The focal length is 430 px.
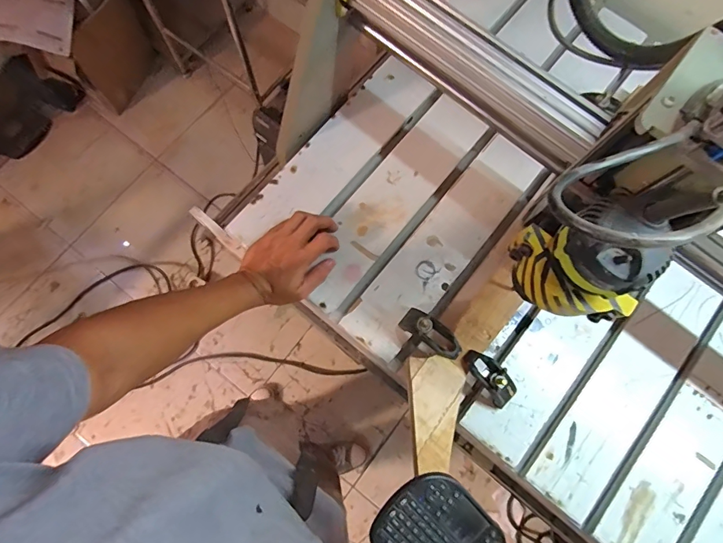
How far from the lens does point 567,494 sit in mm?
543

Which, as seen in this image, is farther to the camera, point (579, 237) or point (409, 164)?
point (409, 164)

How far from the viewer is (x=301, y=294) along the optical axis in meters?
0.567

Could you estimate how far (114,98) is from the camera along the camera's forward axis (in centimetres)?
143.5

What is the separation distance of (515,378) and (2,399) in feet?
1.746

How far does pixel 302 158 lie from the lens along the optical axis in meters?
0.638

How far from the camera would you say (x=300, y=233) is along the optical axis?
1.842 feet

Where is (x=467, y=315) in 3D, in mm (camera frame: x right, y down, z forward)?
(138, 58, 560)

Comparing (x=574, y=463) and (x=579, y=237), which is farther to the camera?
(x=574, y=463)

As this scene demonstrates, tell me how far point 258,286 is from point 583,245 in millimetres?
377

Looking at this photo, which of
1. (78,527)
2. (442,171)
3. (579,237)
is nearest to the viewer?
(78,527)

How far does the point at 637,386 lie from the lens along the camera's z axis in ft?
1.895

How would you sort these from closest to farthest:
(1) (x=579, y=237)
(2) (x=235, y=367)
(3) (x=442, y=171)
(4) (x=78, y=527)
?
(4) (x=78, y=527)
(1) (x=579, y=237)
(3) (x=442, y=171)
(2) (x=235, y=367)

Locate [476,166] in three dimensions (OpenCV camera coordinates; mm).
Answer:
(174, -159, 649)

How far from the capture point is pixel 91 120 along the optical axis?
1.447 meters

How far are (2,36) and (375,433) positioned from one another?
1.457 metres

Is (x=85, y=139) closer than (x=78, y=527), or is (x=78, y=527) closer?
(x=78, y=527)

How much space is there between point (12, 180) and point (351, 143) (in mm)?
1380

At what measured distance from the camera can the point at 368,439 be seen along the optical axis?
1290 millimetres

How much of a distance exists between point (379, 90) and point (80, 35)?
106.4 cm

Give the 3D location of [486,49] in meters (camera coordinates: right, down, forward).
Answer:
(0.160, -0.284, 0.549)

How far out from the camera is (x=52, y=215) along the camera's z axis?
1.405 m

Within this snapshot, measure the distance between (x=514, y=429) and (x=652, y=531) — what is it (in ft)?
0.673
